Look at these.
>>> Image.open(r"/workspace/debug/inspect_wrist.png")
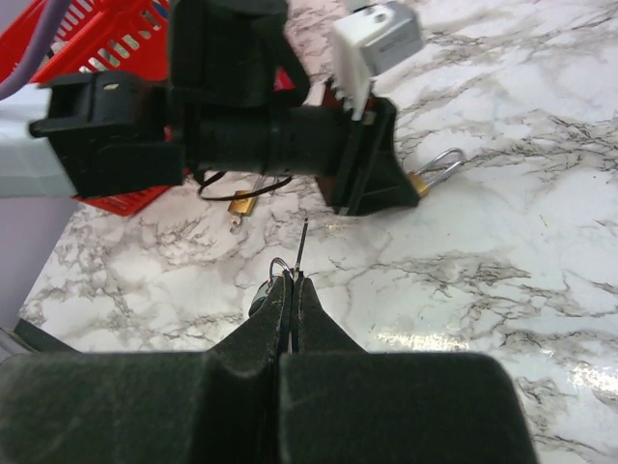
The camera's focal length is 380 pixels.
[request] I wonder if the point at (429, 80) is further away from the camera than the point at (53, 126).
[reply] yes
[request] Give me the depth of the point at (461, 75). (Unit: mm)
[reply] Its depth is about 416 mm.
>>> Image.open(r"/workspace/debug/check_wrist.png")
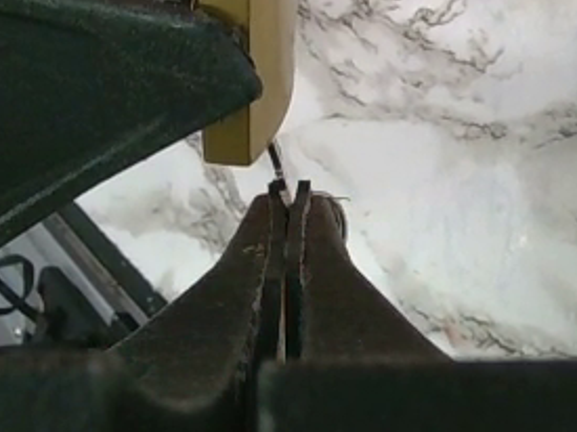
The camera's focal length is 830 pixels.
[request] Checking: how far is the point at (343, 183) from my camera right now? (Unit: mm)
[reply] That's 373 mm.
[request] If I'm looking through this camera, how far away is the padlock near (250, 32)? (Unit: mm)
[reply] Approximately 103 mm.
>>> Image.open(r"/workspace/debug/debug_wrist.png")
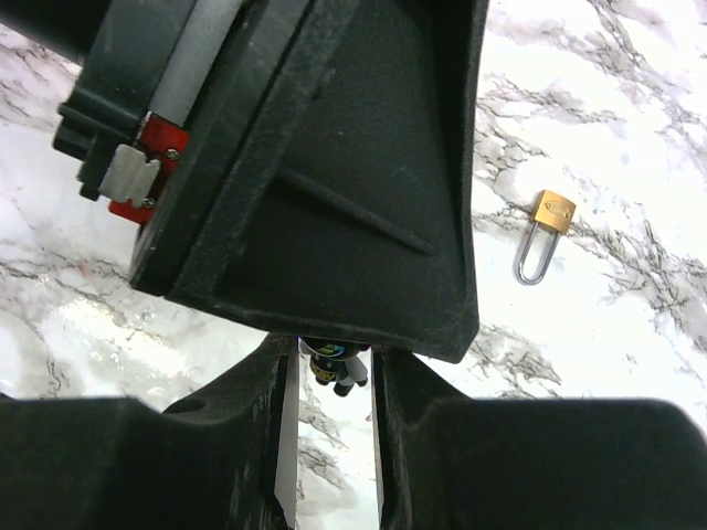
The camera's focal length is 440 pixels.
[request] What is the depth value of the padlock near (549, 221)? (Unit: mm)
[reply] Around 332 mm.
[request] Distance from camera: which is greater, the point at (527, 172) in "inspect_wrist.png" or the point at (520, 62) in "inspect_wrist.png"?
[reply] The point at (520, 62) in "inspect_wrist.png" is further away.
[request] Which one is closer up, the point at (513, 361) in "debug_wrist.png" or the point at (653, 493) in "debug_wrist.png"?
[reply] The point at (653, 493) in "debug_wrist.png" is nearer.
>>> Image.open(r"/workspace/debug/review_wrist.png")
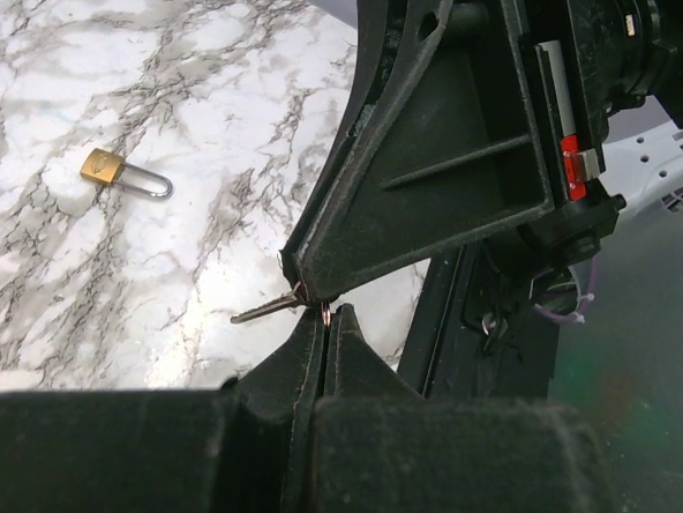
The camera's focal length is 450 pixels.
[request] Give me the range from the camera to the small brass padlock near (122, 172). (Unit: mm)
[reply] It's 410 mm away.
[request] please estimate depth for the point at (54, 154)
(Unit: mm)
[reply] 399 mm from the camera.
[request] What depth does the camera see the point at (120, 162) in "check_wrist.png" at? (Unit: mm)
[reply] Somewhere near 109 mm.
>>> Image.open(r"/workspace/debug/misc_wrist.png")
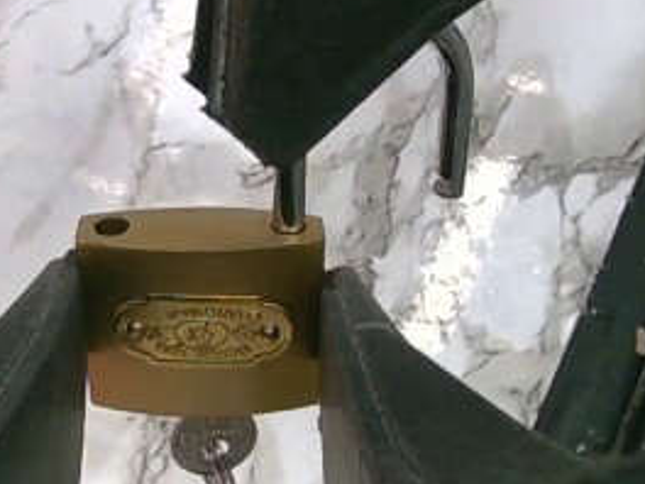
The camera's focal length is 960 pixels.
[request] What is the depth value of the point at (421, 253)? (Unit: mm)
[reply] It's roughly 338 mm from the lens.
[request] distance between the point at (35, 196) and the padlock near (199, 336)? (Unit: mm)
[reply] I'd say 192 mm.
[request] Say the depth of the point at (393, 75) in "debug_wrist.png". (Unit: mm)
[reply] The camera is 75 mm from the point at (393, 75) in "debug_wrist.png".
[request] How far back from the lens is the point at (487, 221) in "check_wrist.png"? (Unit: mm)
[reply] The camera is 314 mm from the point at (487, 221) in "check_wrist.png".
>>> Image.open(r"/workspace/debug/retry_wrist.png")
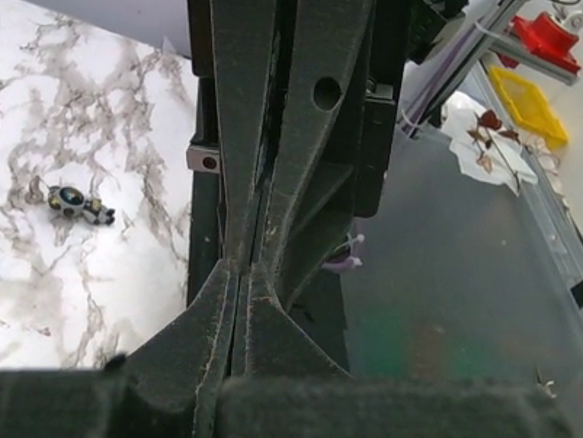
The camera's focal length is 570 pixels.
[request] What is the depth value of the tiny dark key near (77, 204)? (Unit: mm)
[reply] Roughly 478 mm.
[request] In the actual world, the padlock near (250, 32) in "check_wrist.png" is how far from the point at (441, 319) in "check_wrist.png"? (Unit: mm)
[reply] About 245 mm apart.
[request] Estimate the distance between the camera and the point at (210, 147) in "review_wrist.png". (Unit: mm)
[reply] 454 mm.
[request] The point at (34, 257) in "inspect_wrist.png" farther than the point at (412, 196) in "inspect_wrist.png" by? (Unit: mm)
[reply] By about 384 mm.
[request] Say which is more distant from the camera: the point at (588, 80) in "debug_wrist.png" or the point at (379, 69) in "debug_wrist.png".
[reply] The point at (588, 80) in "debug_wrist.png" is the farther one.
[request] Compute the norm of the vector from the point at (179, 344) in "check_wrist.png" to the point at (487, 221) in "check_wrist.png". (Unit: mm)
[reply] I'd say 244 mm.
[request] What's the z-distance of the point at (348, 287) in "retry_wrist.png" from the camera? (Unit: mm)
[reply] Depth: 593 mm.
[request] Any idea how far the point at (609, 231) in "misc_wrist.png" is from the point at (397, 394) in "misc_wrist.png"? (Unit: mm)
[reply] Around 275 mm, point to point.
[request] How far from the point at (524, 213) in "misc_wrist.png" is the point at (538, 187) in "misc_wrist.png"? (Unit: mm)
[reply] It's about 12 mm.
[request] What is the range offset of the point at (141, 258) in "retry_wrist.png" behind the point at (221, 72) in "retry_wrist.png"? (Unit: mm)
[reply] By about 330 mm.
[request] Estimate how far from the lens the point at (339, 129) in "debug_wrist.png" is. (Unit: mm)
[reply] Estimated at 73 mm.
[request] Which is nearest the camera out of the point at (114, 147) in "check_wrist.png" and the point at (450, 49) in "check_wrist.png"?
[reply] Pretty sure it's the point at (114, 147) in "check_wrist.png".
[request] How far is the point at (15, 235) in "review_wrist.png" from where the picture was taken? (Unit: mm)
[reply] About 358 mm.
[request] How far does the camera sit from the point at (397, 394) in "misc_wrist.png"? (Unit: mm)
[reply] I'd estimate 95 mm.
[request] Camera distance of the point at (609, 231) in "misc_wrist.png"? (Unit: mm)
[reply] The camera is 352 mm from the point at (609, 231) in "misc_wrist.png".
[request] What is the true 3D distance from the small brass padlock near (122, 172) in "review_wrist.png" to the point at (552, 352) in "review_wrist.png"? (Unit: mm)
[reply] That's roughly 459 mm.
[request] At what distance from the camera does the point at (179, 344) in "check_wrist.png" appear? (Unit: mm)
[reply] Roughly 86 mm.
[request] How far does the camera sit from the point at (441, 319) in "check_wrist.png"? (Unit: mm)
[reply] The point at (441, 319) in "check_wrist.png" sits about 330 mm away.
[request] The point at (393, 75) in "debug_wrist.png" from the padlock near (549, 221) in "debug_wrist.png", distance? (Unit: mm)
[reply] Around 294 mm, point to point.
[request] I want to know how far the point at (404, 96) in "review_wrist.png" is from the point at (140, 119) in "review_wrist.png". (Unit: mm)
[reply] Around 393 mm, point to point.
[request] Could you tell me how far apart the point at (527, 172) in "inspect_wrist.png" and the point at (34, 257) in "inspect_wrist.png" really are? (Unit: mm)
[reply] I'd say 848 mm.
